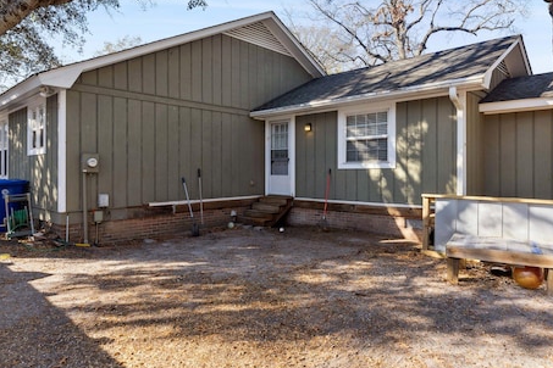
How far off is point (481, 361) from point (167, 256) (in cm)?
492

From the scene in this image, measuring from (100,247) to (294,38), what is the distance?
7.38m

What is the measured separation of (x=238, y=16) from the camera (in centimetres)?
963

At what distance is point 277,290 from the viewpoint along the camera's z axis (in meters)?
4.56

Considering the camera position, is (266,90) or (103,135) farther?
(266,90)

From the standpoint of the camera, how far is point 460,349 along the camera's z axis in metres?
3.11

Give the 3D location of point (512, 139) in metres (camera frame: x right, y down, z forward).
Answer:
(4.72, -0.89, 7.58)

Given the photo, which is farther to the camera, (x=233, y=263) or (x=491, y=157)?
(x=491, y=157)

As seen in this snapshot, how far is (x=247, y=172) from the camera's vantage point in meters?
9.92

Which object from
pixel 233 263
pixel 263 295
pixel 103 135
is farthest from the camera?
pixel 103 135

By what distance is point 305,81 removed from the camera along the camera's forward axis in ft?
38.2

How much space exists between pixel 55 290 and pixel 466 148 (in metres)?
6.68

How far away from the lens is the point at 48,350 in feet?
10.2

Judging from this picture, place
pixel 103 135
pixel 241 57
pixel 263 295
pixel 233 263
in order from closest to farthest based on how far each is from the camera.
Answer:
1. pixel 263 295
2. pixel 233 263
3. pixel 103 135
4. pixel 241 57

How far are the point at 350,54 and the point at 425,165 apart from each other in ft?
52.8

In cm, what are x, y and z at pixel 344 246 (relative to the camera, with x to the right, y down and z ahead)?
(125, 114, 710)

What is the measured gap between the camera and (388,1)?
19.5 m

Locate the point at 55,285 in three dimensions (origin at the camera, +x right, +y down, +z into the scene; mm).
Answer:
(-2635, 1212, 4819)

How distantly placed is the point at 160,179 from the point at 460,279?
19.9 feet

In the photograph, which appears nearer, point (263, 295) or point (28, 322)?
point (28, 322)

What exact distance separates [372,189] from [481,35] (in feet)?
49.7

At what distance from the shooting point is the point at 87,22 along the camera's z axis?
10667mm

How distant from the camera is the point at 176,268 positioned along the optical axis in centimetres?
569
